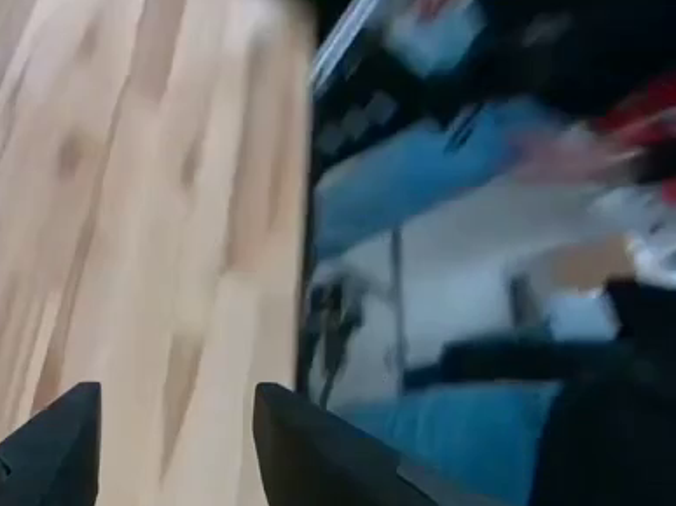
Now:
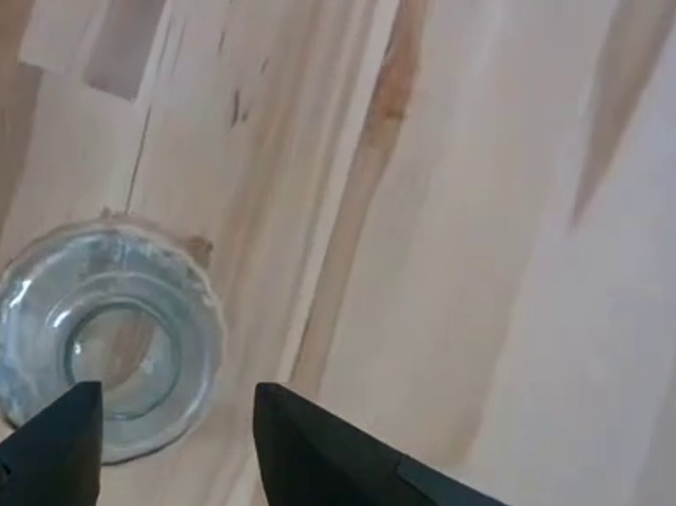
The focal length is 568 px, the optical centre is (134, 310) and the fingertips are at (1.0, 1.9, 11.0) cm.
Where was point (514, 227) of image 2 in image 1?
[124, 496]
